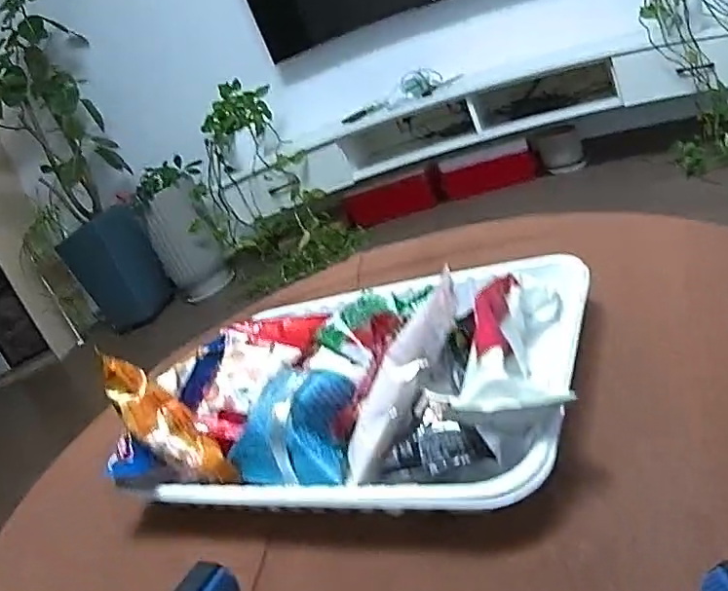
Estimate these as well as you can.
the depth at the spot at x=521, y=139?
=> Depth: 188.6 centimetres.
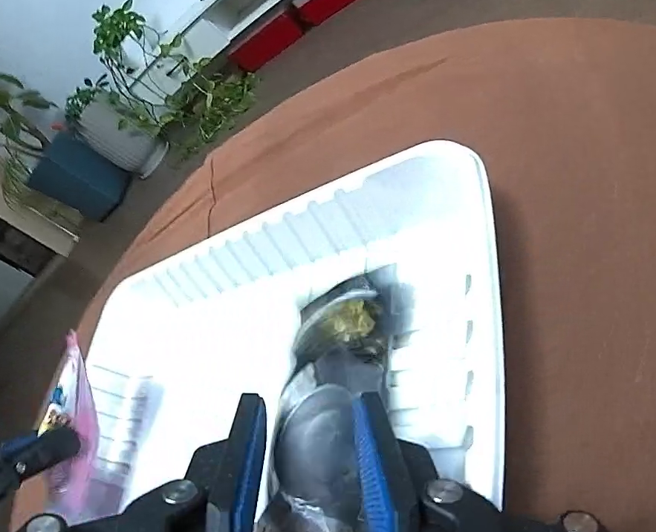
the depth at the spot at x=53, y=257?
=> Depth: 258.0 centimetres.
